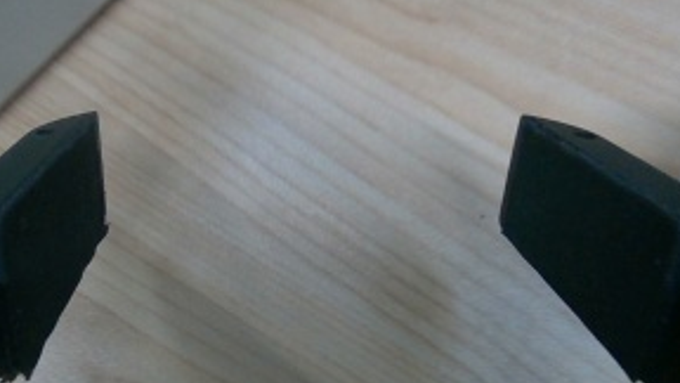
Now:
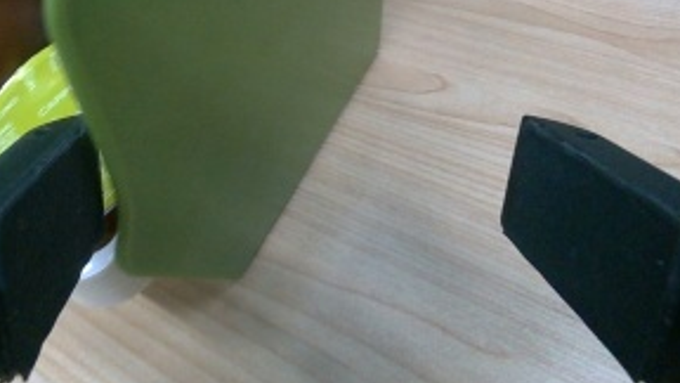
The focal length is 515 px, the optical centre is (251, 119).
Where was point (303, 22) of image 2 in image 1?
out of view
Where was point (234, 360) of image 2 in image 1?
[179, 12]
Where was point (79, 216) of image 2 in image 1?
on the gripper
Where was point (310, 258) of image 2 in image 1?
out of view
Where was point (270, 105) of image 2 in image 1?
out of view
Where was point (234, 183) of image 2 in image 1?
out of view
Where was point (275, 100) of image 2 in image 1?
out of view
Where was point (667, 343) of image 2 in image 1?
on the gripper
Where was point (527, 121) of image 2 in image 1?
on the gripper
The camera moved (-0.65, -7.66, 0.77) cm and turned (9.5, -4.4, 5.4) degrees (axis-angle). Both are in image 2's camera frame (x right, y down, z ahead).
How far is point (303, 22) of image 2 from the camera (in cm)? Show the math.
Match in image 1: out of view, so can't triangulate
Depth by eye ≈ 14.2 cm
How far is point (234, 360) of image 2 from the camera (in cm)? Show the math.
Match in image 1: (179, 12)
Lens distortion: small
Corrected for the turn = (179, 12) rotated by (-9.5, 4.4, -5.4) degrees = (214, 104)
Shift in y = 104 - 360 = -256 px
Pixels from centre = 104 - 119 = -15 px
Depth = (focal length · move down - pixels from centre · move ahead) / shift = (515 · (-7.66) - (-15) · 0.77) / (-256) = (-3944.9 - (-11.55)) / (-256) = -3933.35 / (-256) = 15.4 cm
